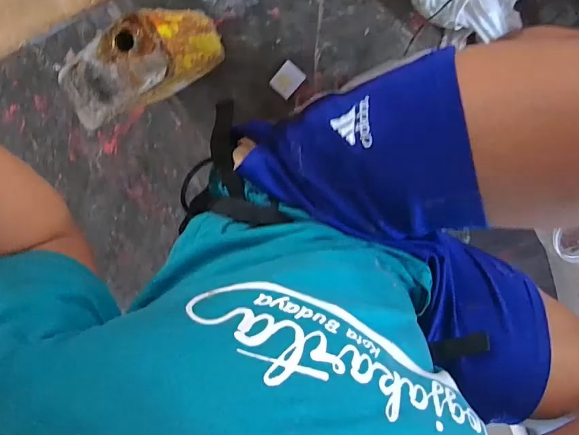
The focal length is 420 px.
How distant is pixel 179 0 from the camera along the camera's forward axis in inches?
25.59

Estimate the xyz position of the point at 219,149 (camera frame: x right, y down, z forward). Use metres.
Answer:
(-0.078, -0.076, 0.462)

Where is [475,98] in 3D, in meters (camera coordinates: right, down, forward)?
(0.123, -0.075, 0.248)

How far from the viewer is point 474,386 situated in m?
0.45

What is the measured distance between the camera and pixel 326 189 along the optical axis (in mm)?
379

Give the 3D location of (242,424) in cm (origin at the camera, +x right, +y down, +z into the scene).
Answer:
(-2.1, 9.9, 18.2)

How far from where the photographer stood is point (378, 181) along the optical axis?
0.34 m

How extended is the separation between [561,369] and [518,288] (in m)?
0.12

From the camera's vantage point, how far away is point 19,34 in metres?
0.34

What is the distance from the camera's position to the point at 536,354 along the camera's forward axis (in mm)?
429

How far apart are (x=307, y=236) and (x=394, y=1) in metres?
0.45

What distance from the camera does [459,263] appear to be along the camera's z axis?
0.51 m

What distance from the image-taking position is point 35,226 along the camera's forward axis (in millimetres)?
275

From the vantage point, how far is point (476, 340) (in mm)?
457

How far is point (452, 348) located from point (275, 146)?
316 mm
